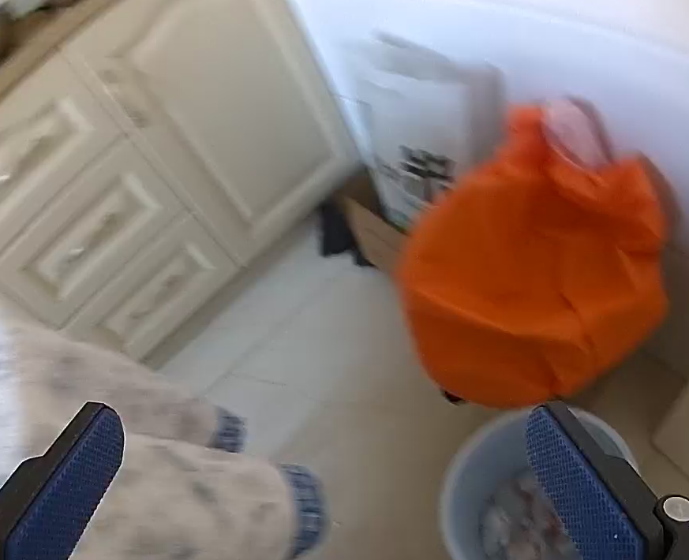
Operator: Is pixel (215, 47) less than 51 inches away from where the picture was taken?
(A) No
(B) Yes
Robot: B
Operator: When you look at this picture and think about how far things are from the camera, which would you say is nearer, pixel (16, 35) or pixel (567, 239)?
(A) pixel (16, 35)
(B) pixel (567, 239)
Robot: B
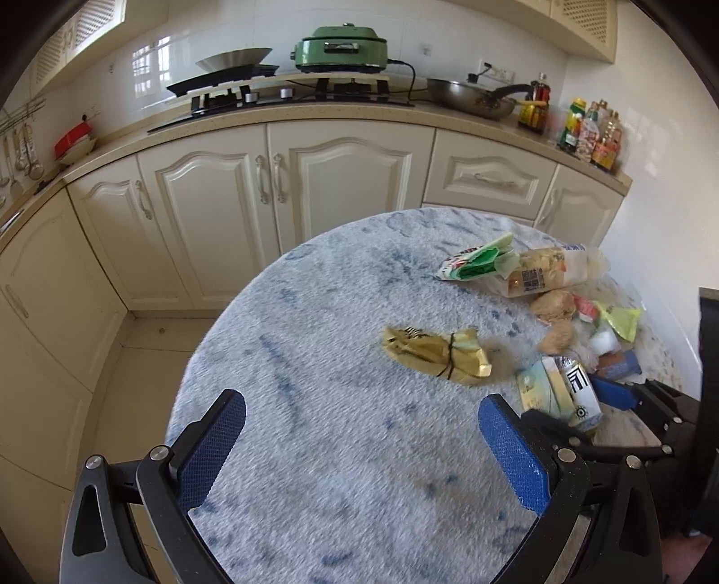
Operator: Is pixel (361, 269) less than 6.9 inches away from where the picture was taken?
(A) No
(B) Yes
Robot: A
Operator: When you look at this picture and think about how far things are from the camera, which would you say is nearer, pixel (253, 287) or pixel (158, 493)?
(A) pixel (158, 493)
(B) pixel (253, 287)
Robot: A
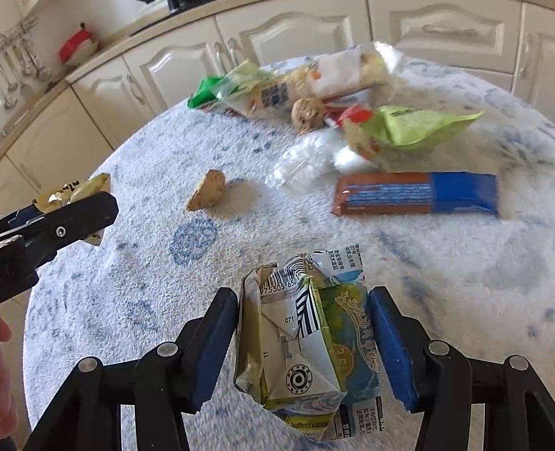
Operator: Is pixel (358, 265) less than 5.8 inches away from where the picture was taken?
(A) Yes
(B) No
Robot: A
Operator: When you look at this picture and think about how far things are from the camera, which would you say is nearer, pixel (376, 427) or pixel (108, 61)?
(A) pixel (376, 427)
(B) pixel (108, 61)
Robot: A
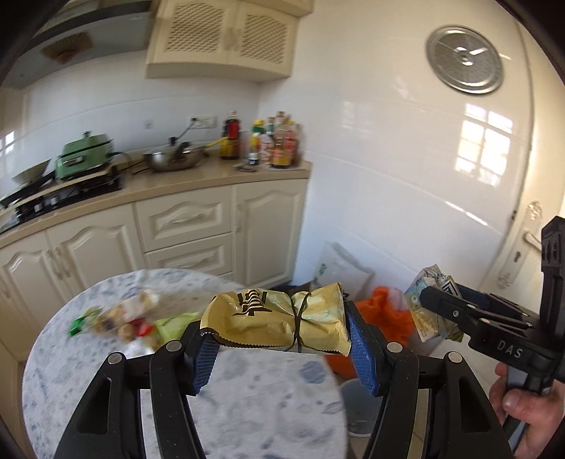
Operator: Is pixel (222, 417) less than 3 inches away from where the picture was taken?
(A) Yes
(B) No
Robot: B
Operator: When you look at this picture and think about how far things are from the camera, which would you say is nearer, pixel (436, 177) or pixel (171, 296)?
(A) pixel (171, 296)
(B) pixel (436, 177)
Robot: A
